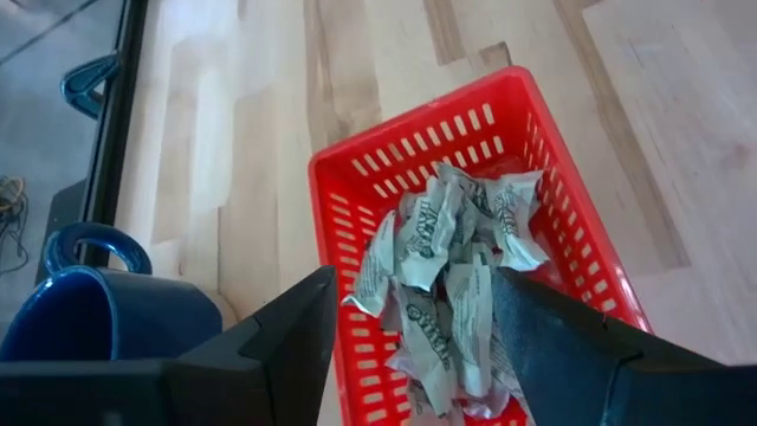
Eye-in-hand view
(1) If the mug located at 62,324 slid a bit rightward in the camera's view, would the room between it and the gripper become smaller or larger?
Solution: Smaller
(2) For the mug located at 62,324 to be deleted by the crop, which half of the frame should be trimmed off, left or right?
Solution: Left
